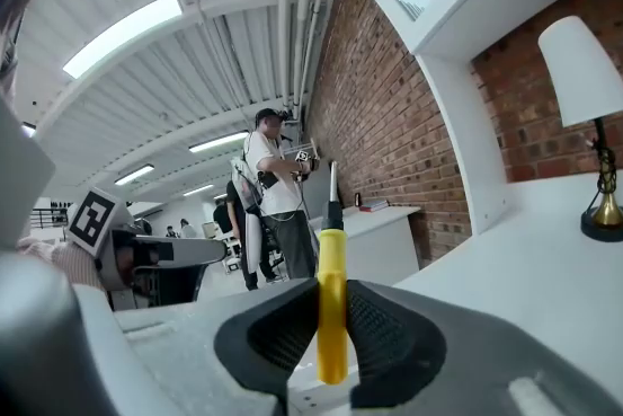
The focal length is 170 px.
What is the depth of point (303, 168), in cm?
124.1
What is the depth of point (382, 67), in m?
0.862
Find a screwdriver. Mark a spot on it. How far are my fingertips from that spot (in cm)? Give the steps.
Where the fingertips would meet: pixel (324, 278), depth ≈ 10.7 cm
Screwdriver: pixel (331, 297), depth ≈ 9.9 cm
Forward = object depth - fingertip depth = 9.9 - 10.7 = -0.8 cm
Right of the fingertips ≈ 0.5 cm
Down from the fingertips ≈ 0.9 cm
Total distance = √(forward² + right² + down²) = √((-0.8)² + 0.5² + 0.9²) = 1.3 cm
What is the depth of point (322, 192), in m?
2.380
